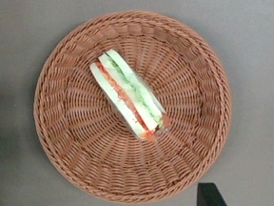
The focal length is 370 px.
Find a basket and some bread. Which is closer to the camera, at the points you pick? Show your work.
Basket: at (71, 147), depth ~ 58.6 cm
Bread: at (129, 95), depth ~ 50.6 cm
Comparison: 50.6 < 58.6
Closer to the camera: bread
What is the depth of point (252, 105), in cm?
60.7
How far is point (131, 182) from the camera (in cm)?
58.8
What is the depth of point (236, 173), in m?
0.621
